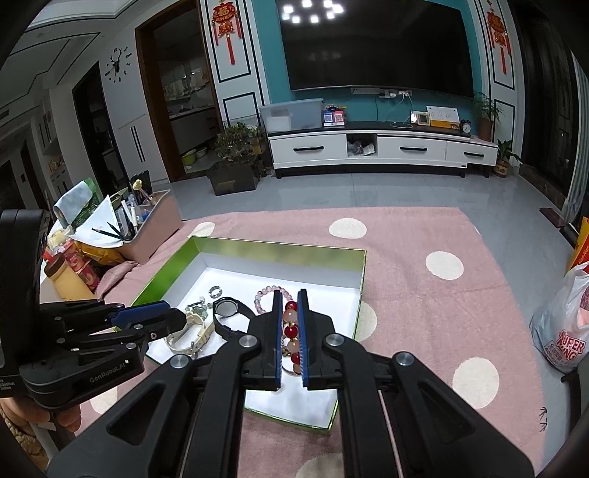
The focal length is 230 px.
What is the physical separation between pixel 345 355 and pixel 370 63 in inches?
79.93

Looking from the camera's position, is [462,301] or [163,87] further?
[163,87]

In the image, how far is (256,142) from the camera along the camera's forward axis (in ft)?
5.938

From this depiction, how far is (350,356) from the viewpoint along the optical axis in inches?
2.56

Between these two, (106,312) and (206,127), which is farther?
(206,127)

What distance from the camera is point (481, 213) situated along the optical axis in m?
1.094

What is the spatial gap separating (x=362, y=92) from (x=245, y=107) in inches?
40.99

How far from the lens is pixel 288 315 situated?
4.94 inches

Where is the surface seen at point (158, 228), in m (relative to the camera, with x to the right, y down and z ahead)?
(-0.315, -0.025, 0.471)

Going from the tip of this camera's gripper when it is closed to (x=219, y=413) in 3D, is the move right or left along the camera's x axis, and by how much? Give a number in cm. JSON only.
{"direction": "left", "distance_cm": 1.9}

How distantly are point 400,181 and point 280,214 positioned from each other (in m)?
1.409

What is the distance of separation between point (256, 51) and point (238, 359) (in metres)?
2.167

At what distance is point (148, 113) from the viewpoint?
1904mm

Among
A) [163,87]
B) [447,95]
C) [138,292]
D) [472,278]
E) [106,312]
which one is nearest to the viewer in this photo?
[106,312]

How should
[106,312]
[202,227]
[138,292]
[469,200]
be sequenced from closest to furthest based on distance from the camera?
[106,312]
[138,292]
[202,227]
[469,200]

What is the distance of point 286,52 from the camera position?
4.578 ft

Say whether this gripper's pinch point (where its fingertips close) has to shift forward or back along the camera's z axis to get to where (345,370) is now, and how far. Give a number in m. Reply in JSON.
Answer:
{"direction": "back", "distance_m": 0.070}

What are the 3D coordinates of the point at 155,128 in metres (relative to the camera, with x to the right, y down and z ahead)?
(-1.562, -1.270, 2.036)

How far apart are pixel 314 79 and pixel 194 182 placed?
5.296 feet

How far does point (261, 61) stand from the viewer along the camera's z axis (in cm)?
149.4

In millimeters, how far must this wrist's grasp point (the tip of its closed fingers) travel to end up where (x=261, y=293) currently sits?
203

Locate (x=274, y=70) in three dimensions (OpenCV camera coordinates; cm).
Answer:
(-14.7, -144.7, 155.5)

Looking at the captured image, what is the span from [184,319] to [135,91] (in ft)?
9.581

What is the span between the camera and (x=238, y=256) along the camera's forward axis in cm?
34.2

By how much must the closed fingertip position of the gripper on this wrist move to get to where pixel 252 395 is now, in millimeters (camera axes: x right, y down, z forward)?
(-44, 135, 73)

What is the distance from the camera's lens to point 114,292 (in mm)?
365
